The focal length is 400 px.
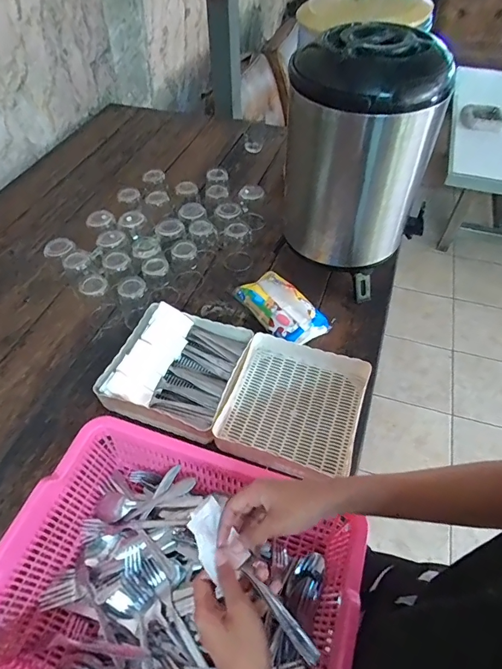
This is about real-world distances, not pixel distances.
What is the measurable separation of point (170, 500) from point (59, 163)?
1.149 metres

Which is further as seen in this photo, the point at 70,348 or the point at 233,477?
the point at 70,348

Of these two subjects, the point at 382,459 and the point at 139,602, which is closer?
the point at 139,602

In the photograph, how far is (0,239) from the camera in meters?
1.019

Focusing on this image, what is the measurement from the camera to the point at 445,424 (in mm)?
1448

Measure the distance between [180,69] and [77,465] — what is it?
1.876 meters

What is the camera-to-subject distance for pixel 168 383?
710 millimetres

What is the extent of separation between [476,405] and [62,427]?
1363 millimetres

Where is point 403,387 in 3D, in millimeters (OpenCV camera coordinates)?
(581, 203, 1533)

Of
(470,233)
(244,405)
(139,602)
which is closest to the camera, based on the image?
(139,602)

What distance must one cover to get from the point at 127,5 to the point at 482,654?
1.797 meters

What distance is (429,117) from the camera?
591mm

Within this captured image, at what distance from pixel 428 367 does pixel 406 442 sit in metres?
0.338

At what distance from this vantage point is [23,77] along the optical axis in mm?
1101

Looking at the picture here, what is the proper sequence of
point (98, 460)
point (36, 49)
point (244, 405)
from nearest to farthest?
point (98, 460) → point (244, 405) → point (36, 49)

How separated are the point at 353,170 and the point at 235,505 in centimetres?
53.9

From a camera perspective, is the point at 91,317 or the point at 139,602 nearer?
the point at 139,602

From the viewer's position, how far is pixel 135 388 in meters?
0.666

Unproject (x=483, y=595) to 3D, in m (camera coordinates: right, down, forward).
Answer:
(0.225, 0.253, 0.389)

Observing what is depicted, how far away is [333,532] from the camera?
0.536m

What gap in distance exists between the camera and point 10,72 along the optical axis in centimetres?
105.9

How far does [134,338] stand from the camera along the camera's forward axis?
72.5cm

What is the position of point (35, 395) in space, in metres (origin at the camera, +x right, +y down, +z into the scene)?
(-0.387, 0.109, 0.721)
